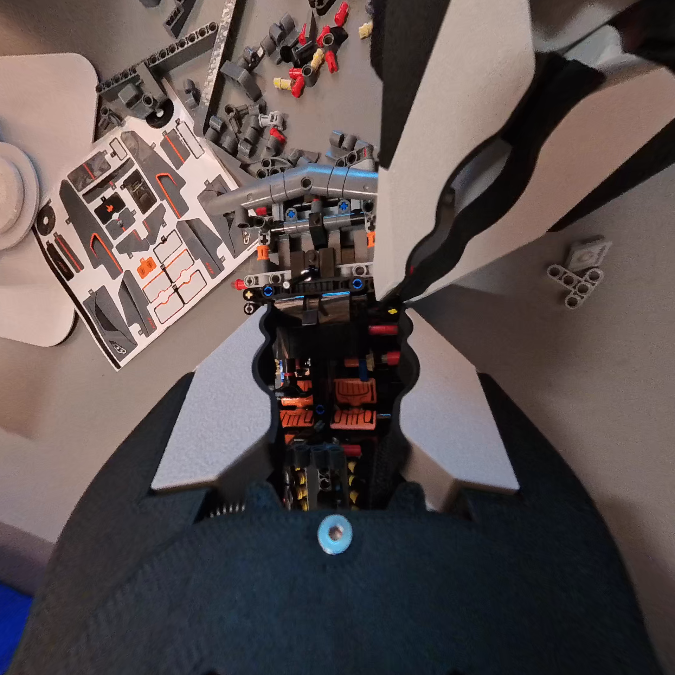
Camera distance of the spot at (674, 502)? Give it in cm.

14.5 cm or so.

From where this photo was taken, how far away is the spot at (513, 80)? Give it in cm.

I'd estimate 6.7 cm.

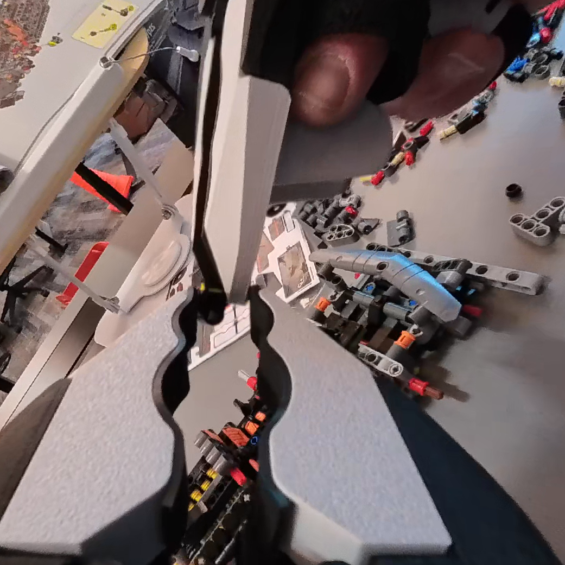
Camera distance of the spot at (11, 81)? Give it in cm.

39.0 cm or so.

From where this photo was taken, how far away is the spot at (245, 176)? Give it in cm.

I'd estimate 13.0 cm.

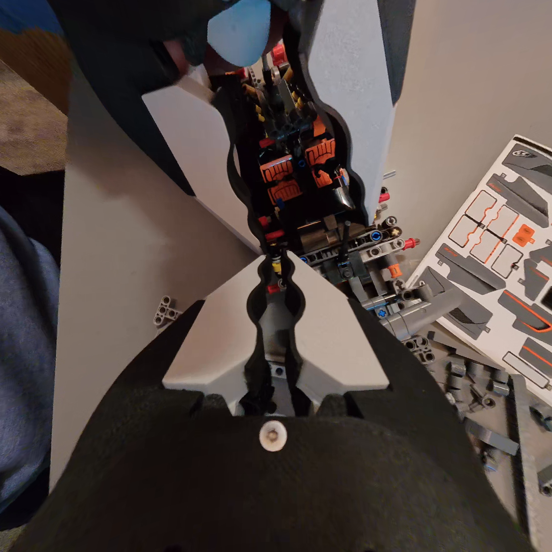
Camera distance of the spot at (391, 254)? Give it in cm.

15.1 cm or so.

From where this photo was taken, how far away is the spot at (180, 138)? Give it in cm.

I'd estimate 9.0 cm.

